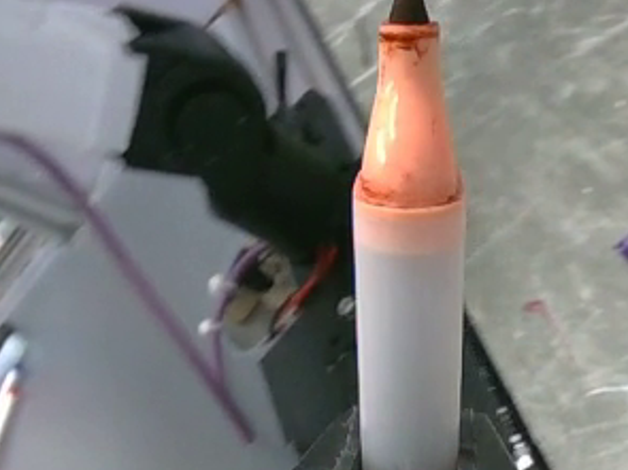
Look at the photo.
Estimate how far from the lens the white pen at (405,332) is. ~4.1 inches
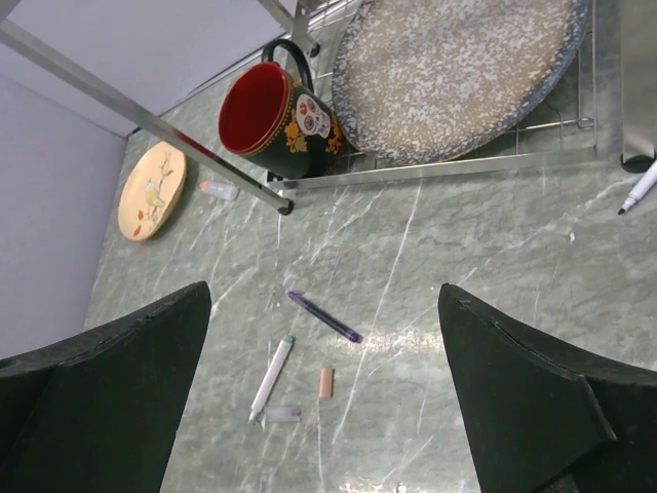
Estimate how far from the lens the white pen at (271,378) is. ~18.4 inches
